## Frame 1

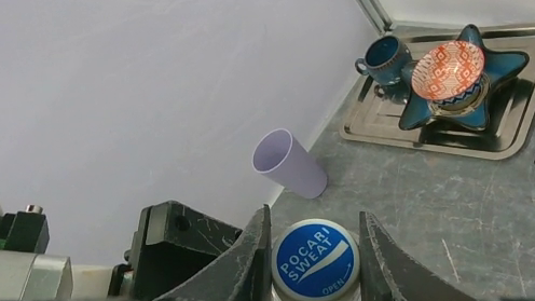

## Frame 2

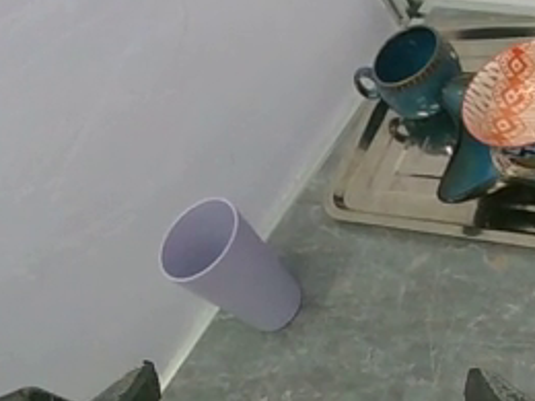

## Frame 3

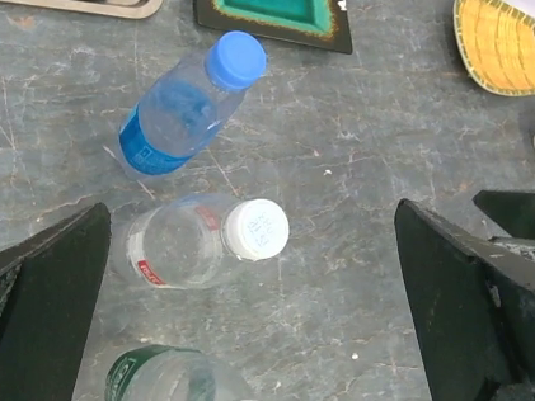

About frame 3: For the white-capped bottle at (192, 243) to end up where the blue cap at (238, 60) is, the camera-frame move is 28 mm to the right, 109 mm up and 16 mm back.
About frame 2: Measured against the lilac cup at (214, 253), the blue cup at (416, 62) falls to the right in the image.
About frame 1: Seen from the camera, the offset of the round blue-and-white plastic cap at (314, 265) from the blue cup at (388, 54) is 123 mm to the left, 236 mm down and 673 mm back.
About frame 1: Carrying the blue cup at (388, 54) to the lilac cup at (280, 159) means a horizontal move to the left in the frame.
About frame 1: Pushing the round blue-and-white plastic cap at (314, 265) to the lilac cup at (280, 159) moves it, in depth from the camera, farther
